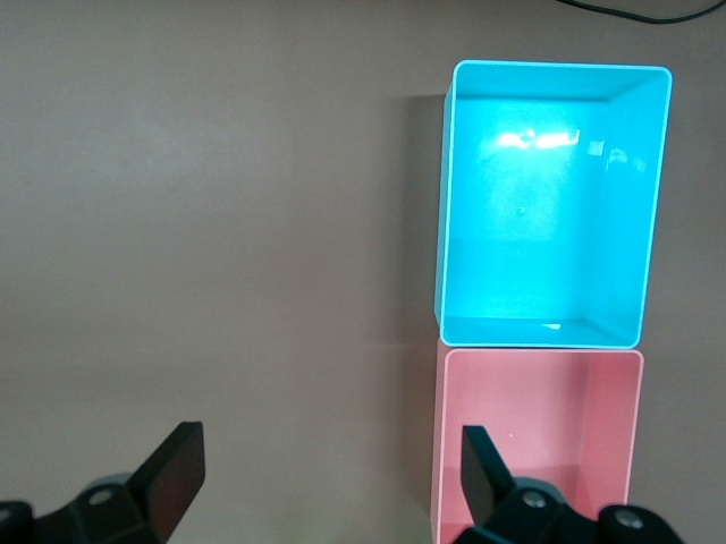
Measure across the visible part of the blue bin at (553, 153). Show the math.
Physical size ≈ 32.4 cm
Edge pixels: (545, 346), (559, 64)
Size in the image = √((559 − 545)² + (346 − 64)²) = 282 px
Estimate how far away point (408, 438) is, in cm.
63.8
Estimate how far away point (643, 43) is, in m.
0.56
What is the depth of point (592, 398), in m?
0.62
